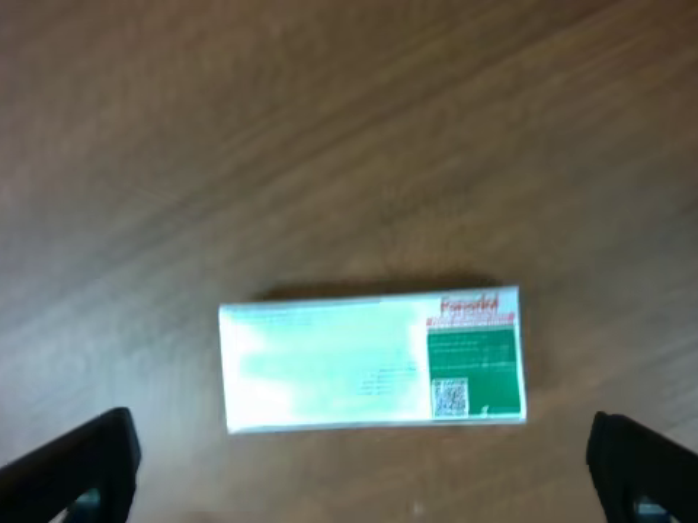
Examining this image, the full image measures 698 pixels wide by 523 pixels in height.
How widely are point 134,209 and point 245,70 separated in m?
0.084

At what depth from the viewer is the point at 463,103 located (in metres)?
0.203

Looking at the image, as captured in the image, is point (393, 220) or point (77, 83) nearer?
point (393, 220)

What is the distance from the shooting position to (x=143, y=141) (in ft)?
0.743

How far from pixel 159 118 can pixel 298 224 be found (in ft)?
0.275

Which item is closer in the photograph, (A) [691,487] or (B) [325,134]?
(A) [691,487]

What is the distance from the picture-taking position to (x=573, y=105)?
195mm

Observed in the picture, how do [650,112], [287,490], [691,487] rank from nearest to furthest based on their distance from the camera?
[691,487], [650,112], [287,490]

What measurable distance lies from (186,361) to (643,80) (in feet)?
0.779

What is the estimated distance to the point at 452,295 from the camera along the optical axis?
7.13 inches

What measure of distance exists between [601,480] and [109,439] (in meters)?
0.092

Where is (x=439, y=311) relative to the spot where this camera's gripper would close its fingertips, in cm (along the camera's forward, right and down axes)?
(8.7, 3.0, -1.5)

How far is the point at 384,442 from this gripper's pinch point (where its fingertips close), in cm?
12.6

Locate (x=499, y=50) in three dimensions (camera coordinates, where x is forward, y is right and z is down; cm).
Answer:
(20.0, 6.5, -9.2)

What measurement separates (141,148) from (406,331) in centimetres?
15.1

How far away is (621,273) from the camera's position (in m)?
0.194

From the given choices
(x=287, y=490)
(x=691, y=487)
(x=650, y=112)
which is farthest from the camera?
(x=287, y=490)

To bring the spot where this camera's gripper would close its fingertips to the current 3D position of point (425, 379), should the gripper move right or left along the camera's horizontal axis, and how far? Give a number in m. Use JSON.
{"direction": "right", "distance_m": 0.025}

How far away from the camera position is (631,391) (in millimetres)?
194

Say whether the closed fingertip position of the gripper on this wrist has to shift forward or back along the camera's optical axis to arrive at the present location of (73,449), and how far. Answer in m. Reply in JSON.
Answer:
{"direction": "back", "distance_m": 0.019}

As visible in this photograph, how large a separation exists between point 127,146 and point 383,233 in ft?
0.421

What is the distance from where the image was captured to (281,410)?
7.62 inches

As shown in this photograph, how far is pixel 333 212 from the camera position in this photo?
0.213 meters

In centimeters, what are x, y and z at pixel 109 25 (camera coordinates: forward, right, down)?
(22.8, -11.3, -11.2)

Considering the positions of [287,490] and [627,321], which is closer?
[627,321]

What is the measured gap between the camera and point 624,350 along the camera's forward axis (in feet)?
0.637

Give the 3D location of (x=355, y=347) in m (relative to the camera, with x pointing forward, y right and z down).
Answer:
(0.187, 0.003, 0.034)
